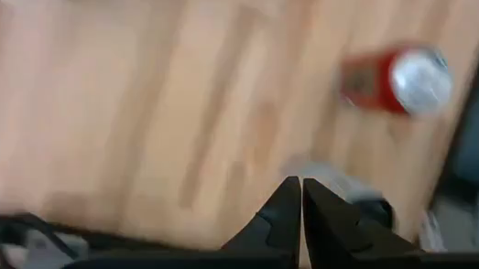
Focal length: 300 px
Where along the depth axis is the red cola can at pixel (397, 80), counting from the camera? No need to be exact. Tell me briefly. It's 0.24 m away.
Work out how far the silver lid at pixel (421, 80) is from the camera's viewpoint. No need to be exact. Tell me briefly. Depth: 0.24 m.
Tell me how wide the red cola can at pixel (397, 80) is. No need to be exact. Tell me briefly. 0.05 m, roughly.
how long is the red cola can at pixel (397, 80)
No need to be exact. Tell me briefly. Estimated 0.10 m.
